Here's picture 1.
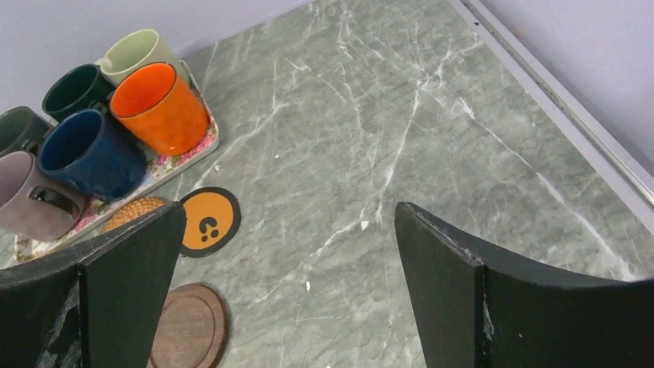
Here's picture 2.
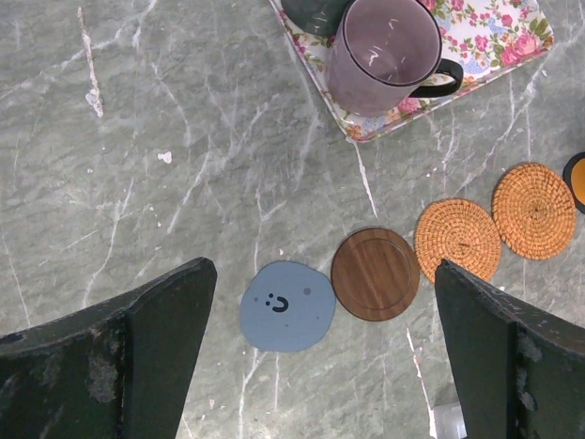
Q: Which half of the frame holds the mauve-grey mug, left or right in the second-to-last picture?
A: Left.
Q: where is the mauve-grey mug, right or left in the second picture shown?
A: Right.
